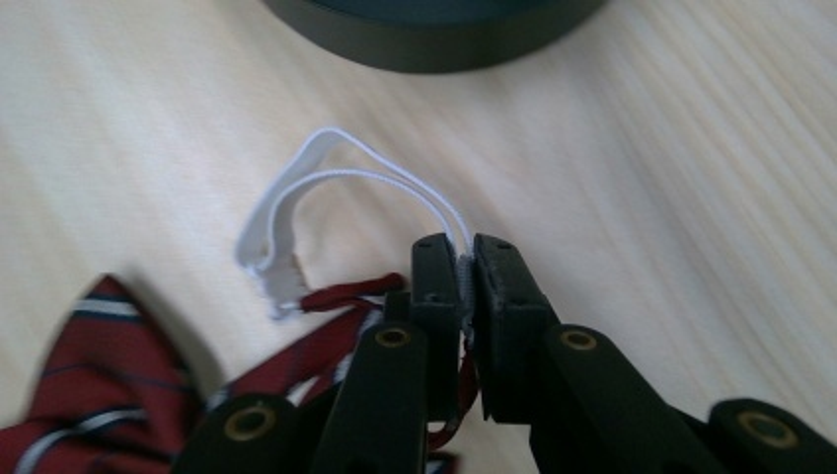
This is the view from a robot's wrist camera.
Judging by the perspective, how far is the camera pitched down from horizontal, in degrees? 87
